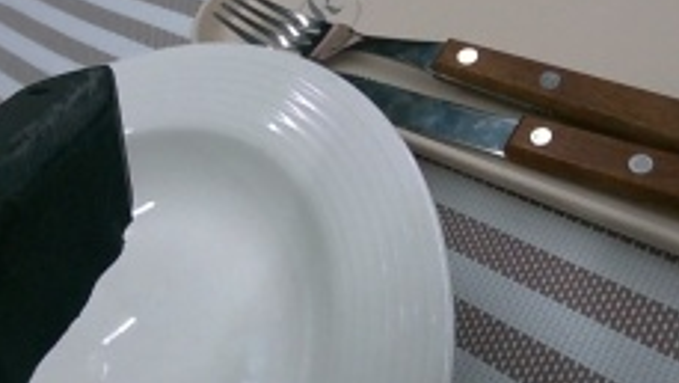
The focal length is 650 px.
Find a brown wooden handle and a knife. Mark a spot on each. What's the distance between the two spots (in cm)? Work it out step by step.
Brown wooden handle: pixel (659, 120), depth ≈ 16.8 cm
Knife: pixel (633, 170), depth ≈ 16.3 cm
Gap across the image ≈ 1.6 cm
Depth gap = 16.8 - 16.3 = 0.5 cm
Distance = √(gap across the image² + depth gap²) = √(1.6² + 0.5²) = 1.7 cm
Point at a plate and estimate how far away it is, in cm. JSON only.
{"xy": [247, 363], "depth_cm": 17.7}
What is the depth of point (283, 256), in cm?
18.6
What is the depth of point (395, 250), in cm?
15.1
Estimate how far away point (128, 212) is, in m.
0.094
